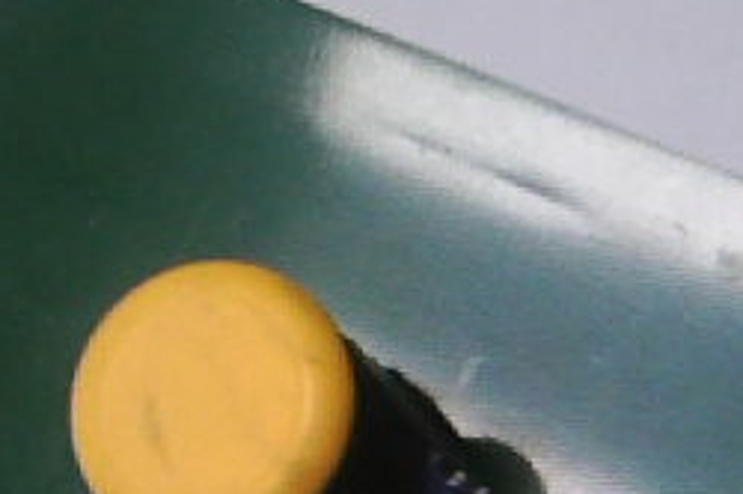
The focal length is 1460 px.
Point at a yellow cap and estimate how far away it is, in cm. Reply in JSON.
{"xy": [215, 391], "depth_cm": 16.6}
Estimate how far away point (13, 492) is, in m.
0.272
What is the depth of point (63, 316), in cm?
27.7
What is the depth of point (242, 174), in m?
0.276
